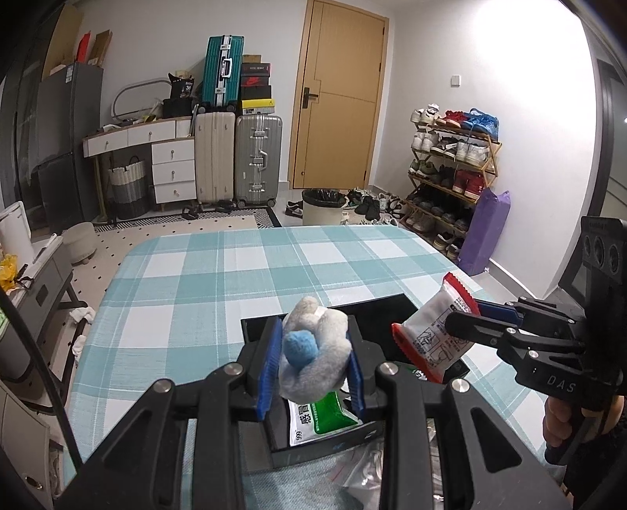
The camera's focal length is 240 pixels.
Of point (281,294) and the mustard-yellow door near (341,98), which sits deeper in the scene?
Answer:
The mustard-yellow door near (341,98) is the more distant one.
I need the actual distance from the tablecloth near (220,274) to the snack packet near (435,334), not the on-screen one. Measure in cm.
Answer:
They're about 32.1 cm apart.
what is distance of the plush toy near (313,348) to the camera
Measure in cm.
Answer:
Looks like 8.8 cm.
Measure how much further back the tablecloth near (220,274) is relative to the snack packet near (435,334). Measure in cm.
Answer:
Roughly 21.4 cm farther from the camera.
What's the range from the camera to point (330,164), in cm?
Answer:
Somewhere near 236.9 cm.
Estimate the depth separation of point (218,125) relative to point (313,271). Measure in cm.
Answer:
The gap is 101.6 cm.
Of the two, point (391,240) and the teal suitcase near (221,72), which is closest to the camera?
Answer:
It looks like point (391,240) is nearer.
